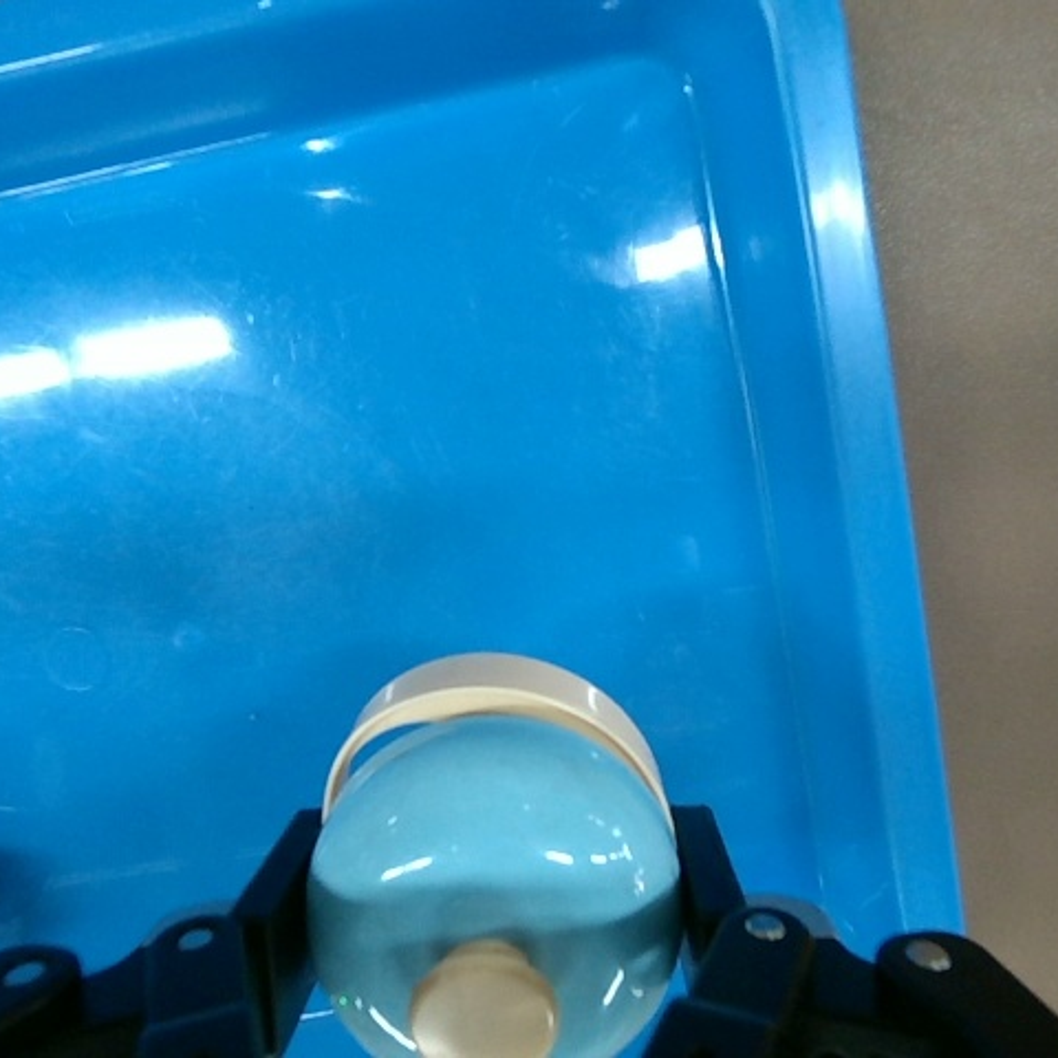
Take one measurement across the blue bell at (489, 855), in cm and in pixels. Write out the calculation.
True size ≈ 5.3 cm
Edge pixels: (314, 855), (677, 855)
Size in pixels = 677 - 314 = 363 px
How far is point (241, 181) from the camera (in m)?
0.19
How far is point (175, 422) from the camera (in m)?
0.20
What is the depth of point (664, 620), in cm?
20.4
